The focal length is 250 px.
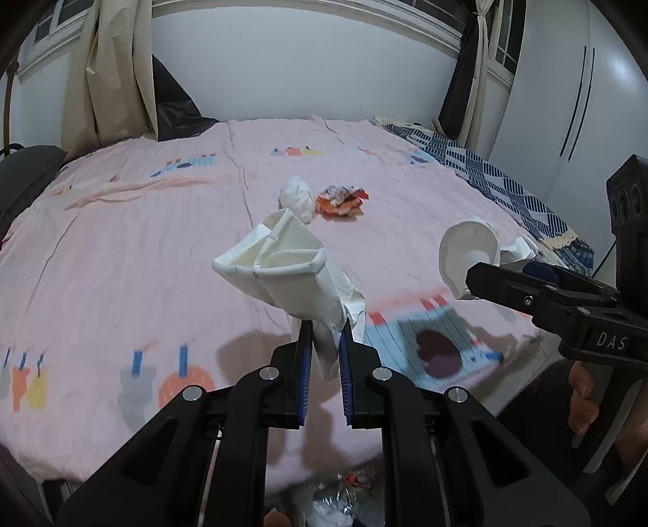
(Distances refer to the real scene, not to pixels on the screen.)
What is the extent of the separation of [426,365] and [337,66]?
3.327ft

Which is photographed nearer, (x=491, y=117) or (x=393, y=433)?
(x=393, y=433)

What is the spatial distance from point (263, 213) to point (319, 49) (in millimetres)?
813

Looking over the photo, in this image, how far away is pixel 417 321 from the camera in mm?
219

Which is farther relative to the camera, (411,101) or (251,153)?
(411,101)

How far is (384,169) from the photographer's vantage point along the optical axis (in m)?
0.495

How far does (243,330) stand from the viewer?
19.0 centimetres

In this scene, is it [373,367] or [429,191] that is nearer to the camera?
[373,367]

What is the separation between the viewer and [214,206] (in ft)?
1.036

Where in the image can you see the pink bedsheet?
(122, 251)

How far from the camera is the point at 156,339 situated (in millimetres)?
168

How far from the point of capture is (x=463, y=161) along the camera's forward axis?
0.728 metres

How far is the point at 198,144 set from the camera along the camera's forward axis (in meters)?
0.523

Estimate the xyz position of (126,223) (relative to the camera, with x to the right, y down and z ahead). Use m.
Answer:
(-0.280, -0.057, 0.272)

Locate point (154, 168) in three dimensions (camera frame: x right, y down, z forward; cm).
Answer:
(-35.5, -20.1, 40.9)

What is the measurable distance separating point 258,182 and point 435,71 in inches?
43.69

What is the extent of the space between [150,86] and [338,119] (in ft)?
2.399

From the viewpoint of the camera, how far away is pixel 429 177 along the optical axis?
51.9cm
